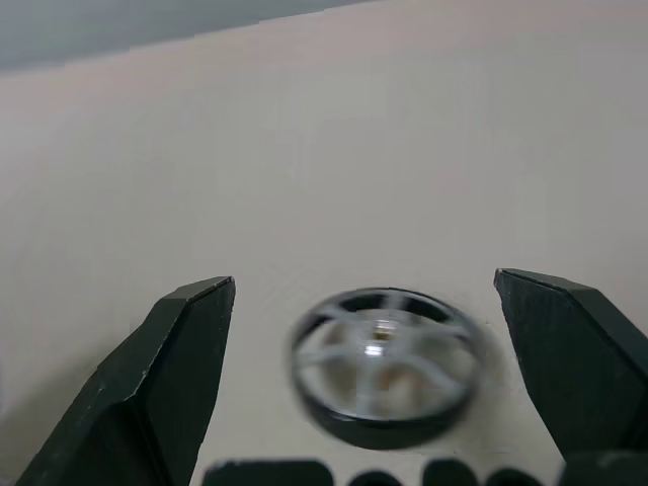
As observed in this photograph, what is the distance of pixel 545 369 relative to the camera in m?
0.082

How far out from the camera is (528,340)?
8.9 cm

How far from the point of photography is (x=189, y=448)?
72 mm

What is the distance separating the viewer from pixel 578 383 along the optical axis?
0.072m

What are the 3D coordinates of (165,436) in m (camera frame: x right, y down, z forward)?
(-0.025, 0.032, 0.064)

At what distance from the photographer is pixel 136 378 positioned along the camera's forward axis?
60 mm

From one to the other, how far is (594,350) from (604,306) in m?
0.010

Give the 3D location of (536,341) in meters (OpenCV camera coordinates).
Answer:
(0.047, 0.022, 0.086)

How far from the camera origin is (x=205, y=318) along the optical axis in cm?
8.2

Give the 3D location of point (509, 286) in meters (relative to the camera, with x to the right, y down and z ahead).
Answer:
(0.047, 0.011, 0.098)

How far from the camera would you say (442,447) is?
139 mm

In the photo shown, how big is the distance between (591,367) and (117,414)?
0.257 ft

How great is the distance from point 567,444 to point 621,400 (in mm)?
18

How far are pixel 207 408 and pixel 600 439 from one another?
72 mm

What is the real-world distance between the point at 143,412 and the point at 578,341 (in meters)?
0.076

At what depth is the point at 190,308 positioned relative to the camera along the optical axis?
76 mm

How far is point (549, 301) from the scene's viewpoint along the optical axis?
0.082 metres
